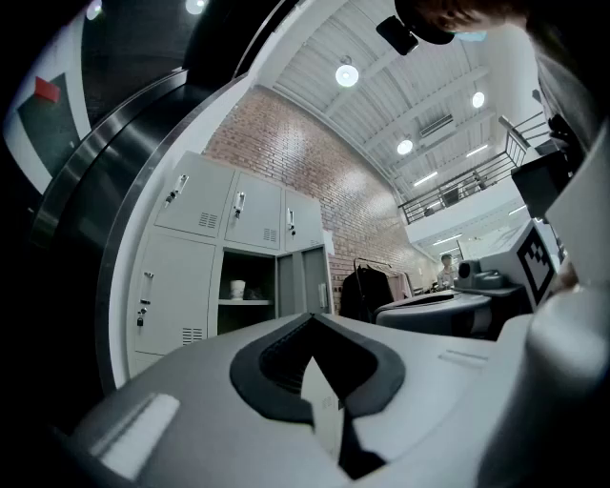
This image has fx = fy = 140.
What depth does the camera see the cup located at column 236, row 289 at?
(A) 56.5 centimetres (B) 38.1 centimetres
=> A
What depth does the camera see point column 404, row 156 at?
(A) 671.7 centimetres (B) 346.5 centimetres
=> B
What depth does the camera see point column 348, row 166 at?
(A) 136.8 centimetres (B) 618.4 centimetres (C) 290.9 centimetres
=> C
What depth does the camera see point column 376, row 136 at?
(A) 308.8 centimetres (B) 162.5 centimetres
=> A
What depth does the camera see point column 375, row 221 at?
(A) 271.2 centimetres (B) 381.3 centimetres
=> A
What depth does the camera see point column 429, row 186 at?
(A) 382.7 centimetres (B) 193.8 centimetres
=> A
